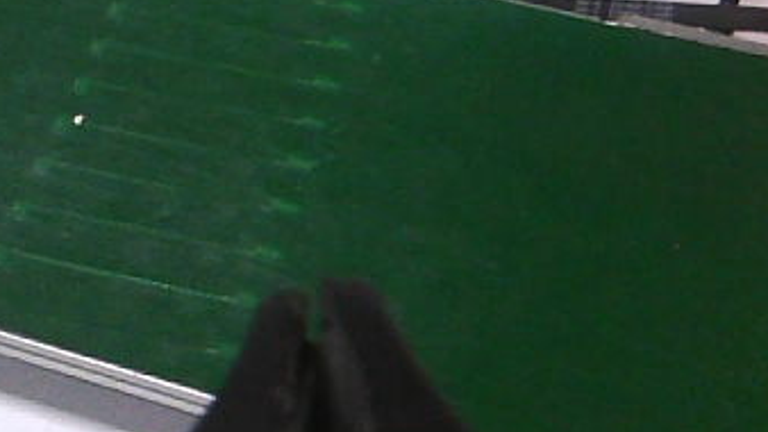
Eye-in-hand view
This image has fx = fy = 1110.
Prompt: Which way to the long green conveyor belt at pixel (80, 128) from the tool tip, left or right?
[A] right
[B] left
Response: [B] left

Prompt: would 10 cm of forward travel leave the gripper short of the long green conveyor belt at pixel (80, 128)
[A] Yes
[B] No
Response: [A] Yes

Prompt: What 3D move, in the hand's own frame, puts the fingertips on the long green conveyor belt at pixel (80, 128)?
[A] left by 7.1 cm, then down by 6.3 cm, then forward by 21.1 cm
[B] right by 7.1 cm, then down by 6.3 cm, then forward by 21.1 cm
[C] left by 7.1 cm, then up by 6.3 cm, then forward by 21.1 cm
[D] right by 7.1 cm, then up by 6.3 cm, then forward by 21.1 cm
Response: [A] left by 7.1 cm, then down by 6.3 cm, then forward by 21.1 cm

